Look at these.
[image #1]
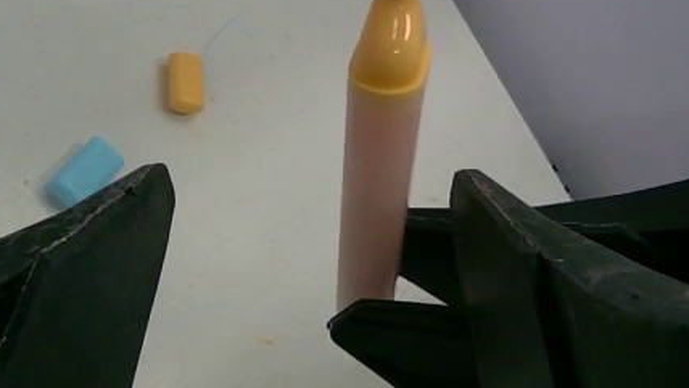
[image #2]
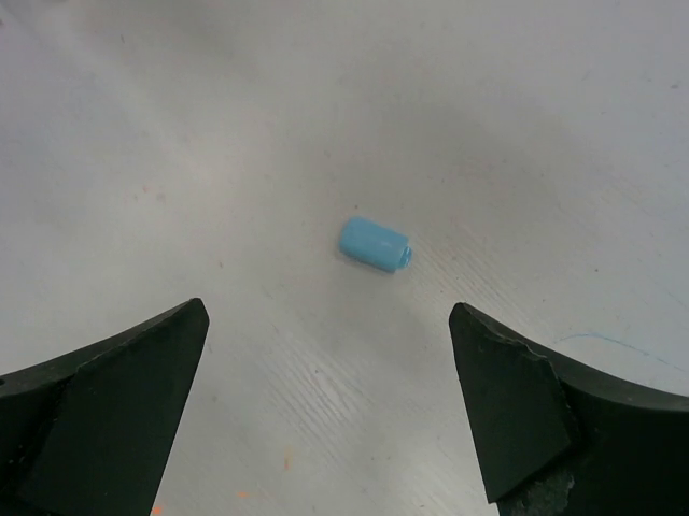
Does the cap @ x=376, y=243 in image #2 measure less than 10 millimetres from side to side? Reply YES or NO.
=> NO
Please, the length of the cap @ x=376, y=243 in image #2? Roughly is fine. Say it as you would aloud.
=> Forty-six millimetres
